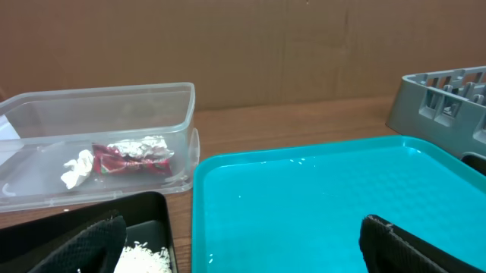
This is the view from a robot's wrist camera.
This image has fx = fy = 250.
In the pointing direction, the distance still to close between the jaws and the glossy teal tray at (319, 198) is 20 cm.
Lining my fingers up with the glossy teal tray at (319, 198) takes a sideways move of 10 cm to the right.
